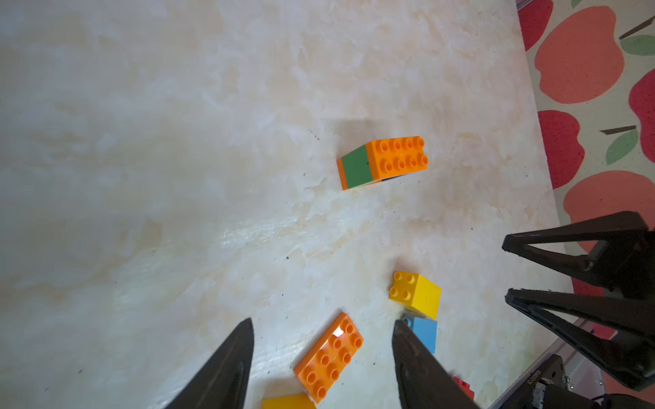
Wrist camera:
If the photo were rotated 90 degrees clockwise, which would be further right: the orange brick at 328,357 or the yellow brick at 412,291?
the yellow brick
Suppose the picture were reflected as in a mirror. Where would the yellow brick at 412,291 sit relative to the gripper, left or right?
left
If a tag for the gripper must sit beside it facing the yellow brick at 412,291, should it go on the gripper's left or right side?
right
